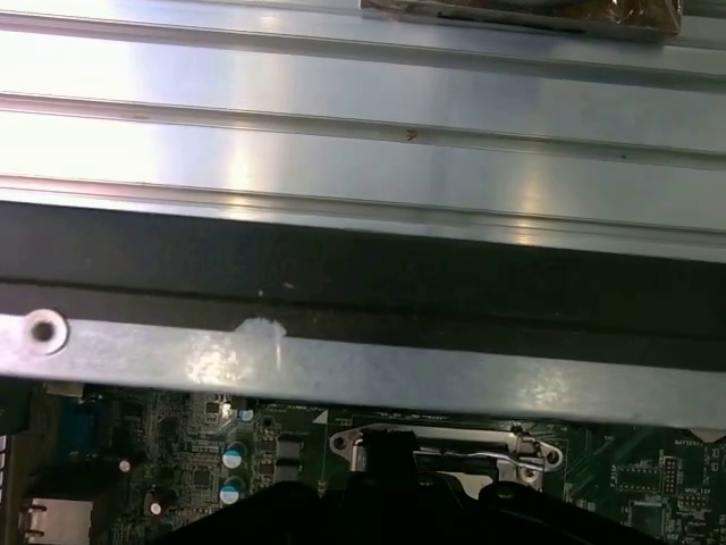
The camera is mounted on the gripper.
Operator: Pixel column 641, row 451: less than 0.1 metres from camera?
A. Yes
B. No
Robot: B. No
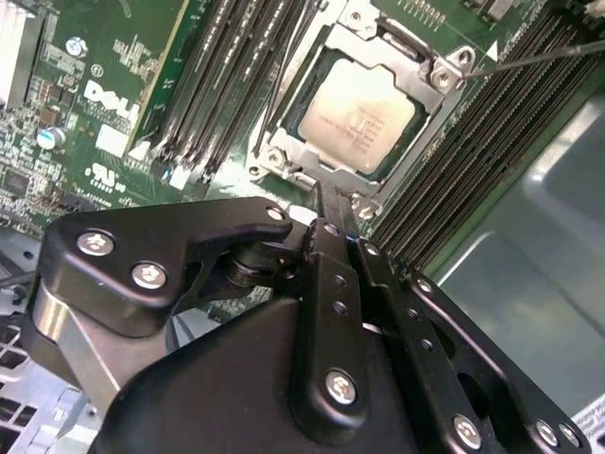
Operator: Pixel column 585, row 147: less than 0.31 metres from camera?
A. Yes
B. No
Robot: A. Yes
